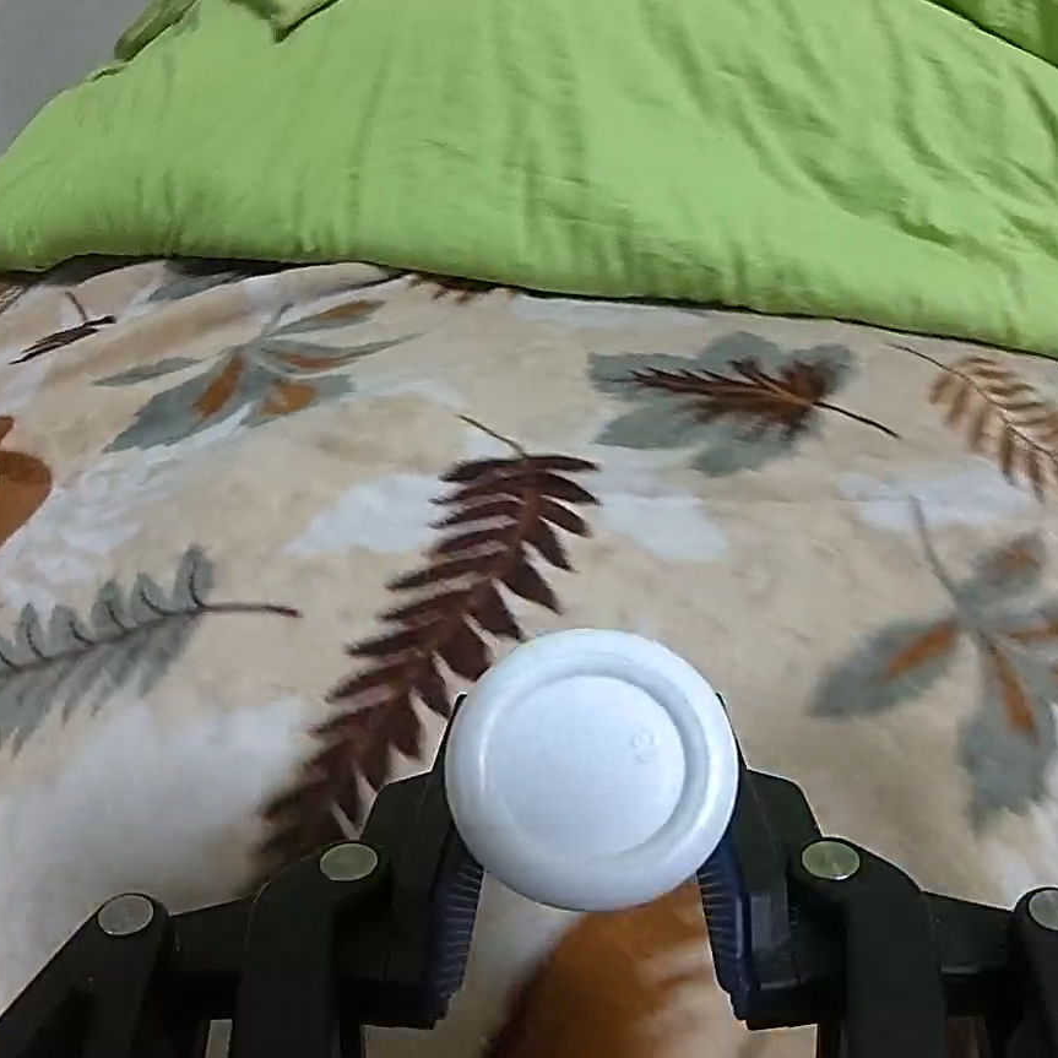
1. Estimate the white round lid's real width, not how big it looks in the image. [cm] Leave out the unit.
3.0
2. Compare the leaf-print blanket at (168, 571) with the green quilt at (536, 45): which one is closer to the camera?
leaf-print blanket
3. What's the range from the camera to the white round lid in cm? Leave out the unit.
7.3
